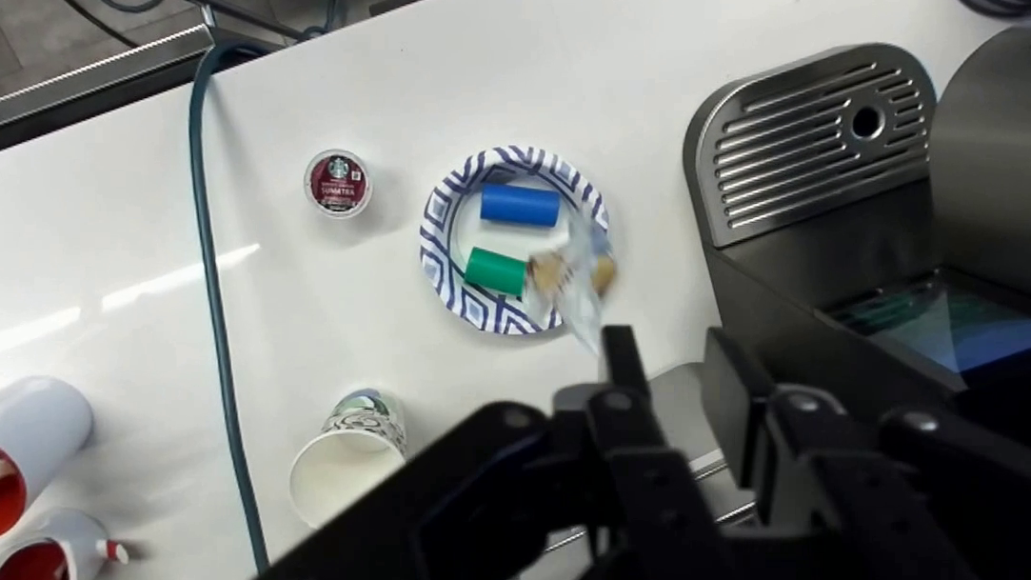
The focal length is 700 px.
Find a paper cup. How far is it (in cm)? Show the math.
Location: (352, 456)
Edges: (290, 494), (401, 410)
Size in pixels = √((401 − 290)² + (494 − 410)²) = 139 px
True size ≈ 10.6 cm
Depth = focal length × true size ÷ size in pixels = 700 × 10.6 ÷ 139 = 53.4 cm
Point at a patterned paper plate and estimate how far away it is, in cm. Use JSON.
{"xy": [487, 309], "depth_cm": 57.4}
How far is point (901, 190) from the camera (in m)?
0.559
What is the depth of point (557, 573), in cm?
45.7
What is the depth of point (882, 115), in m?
0.553
